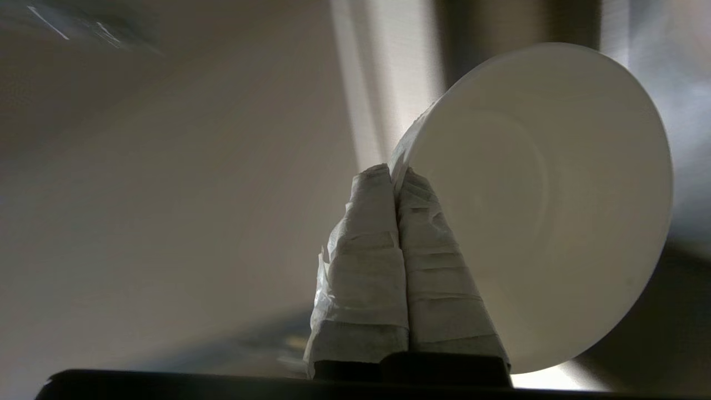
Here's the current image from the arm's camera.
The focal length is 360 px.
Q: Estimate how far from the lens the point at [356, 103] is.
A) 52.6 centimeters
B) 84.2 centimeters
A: A
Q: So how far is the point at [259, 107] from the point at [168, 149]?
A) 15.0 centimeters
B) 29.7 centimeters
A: A
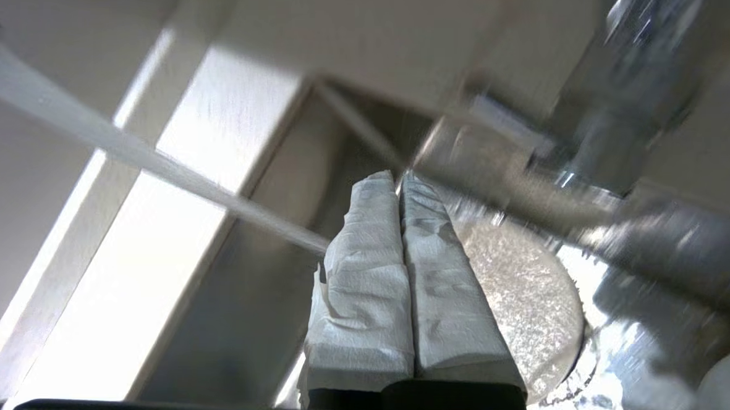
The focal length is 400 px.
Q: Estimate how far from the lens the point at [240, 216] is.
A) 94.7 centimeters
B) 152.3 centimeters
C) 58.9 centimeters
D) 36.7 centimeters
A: D
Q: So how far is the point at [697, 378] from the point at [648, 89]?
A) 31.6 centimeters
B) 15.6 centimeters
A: A
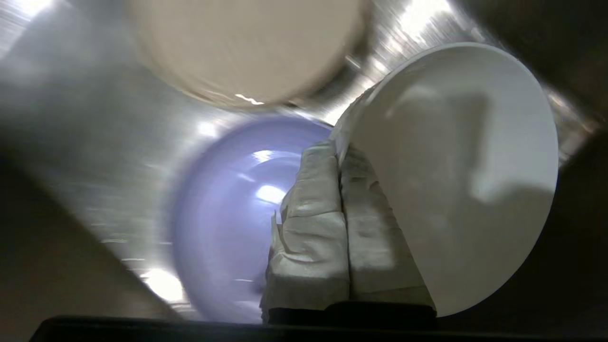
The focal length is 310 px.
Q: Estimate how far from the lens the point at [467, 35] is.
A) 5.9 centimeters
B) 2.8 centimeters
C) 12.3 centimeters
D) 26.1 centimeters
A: D
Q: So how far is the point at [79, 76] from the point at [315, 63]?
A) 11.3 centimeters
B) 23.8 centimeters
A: B
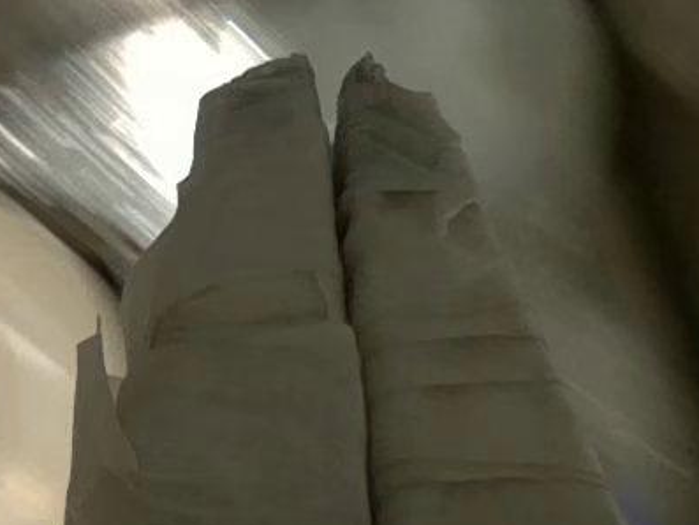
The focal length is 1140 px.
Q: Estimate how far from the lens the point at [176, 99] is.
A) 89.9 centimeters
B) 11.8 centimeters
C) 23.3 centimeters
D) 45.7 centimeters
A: D
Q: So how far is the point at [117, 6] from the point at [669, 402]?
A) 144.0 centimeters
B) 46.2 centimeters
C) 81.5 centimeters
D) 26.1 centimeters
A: D
